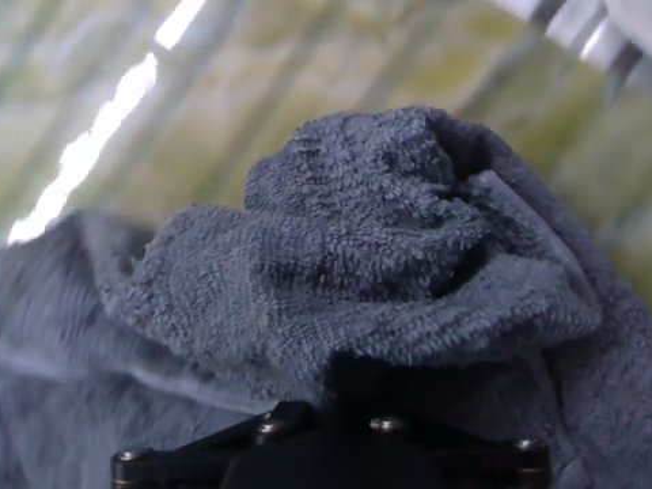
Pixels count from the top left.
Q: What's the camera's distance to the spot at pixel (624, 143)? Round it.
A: Approximately 10in.
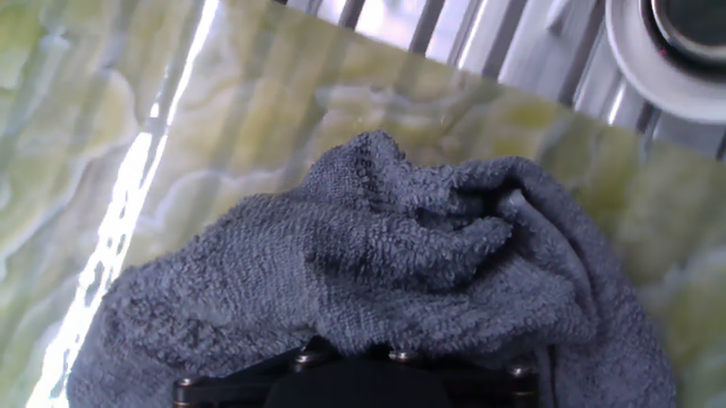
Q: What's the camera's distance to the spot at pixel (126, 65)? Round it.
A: Approximately 11in.
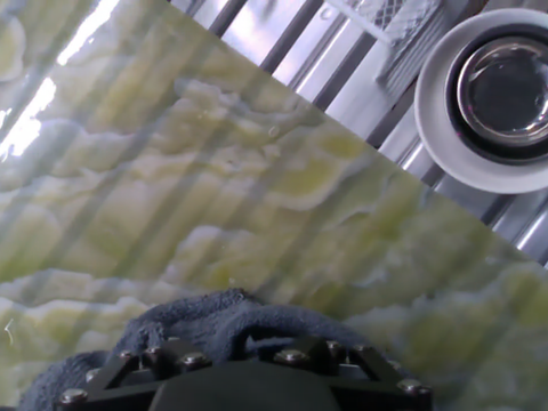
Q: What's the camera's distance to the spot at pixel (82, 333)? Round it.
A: Approximately 13in.
